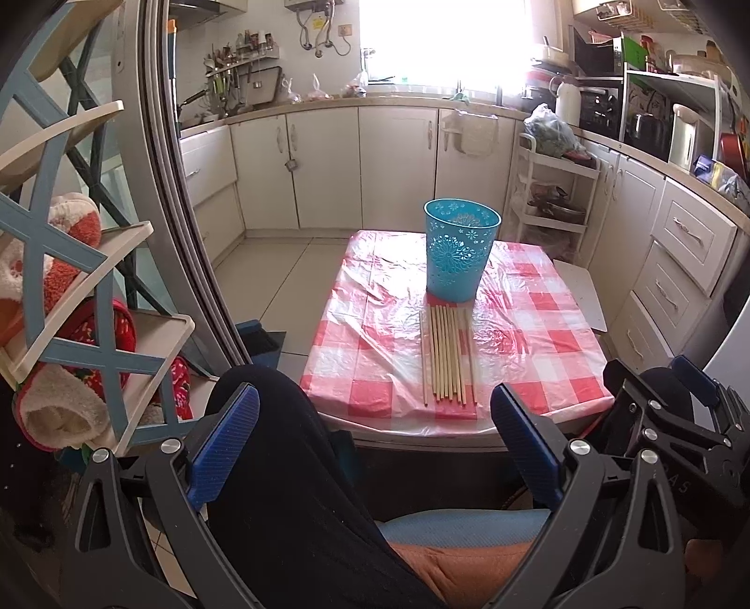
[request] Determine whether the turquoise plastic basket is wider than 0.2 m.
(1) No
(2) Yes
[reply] 1
